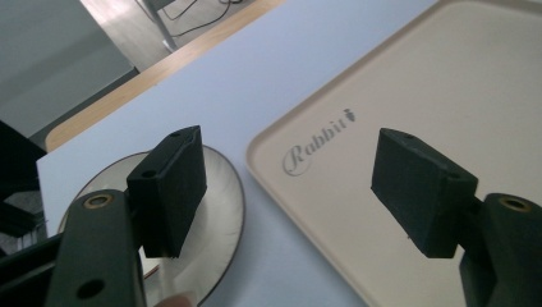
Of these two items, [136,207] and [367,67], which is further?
[367,67]

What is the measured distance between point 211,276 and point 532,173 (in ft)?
0.898

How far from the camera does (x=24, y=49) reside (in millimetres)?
1365

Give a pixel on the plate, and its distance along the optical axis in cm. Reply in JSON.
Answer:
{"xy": [221, 204], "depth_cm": 27.2}

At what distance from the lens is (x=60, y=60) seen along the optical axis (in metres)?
1.479

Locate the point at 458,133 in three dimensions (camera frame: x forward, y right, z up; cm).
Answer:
(26.0, 17.7, 1.9)

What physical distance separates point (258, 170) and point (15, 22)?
66.02 inches

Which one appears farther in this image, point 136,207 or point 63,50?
point 63,50

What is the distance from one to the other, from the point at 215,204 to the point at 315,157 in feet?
0.364

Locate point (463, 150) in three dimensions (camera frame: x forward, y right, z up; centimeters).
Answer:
(24.9, 17.4, 0.3)

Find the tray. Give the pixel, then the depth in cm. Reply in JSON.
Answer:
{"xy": [416, 82], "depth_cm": 30.9}

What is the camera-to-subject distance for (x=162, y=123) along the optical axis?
0.384 metres

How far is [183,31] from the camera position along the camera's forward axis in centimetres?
207.4

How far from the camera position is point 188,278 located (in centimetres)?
23.4

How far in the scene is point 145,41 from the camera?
6.907ft

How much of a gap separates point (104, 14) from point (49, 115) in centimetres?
158.8

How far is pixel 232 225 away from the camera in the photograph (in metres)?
0.248

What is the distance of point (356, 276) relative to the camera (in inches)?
8.36

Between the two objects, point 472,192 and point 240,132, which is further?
point 240,132
